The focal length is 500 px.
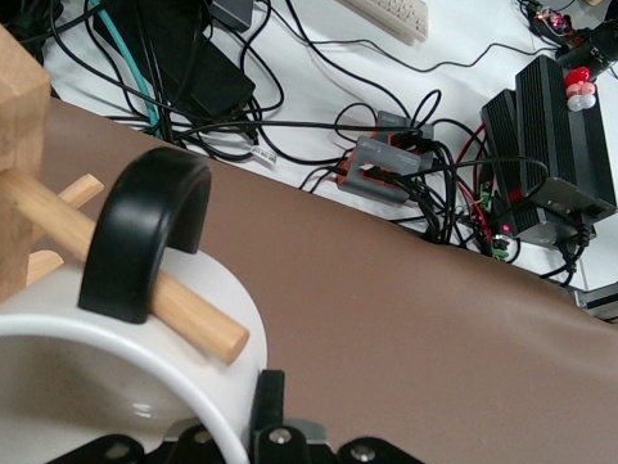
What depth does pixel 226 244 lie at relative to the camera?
1.672 ft

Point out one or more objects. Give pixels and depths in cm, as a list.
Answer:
- black handle (143,237): 10.8 cm

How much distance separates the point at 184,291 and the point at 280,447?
0.04 meters

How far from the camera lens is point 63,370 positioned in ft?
0.60

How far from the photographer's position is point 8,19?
0.49m

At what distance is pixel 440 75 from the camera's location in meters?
0.84

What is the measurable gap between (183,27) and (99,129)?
0.554 feet

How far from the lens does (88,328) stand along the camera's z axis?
0.344ft

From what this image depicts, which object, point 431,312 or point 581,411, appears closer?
point 431,312

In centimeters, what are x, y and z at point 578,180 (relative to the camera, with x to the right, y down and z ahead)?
(35.6, -6.8, 67.1)

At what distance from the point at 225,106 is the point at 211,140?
0.04 m

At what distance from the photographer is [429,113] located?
2.463ft

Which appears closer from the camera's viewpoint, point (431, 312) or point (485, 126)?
point (431, 312)

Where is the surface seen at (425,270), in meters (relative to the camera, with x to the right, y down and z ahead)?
(0.144, 0.048, 0.624)

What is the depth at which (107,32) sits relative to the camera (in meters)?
0.54

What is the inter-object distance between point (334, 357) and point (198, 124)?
0.29 metres

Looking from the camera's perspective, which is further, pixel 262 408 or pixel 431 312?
pixel 431 312

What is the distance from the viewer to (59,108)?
47.4cm
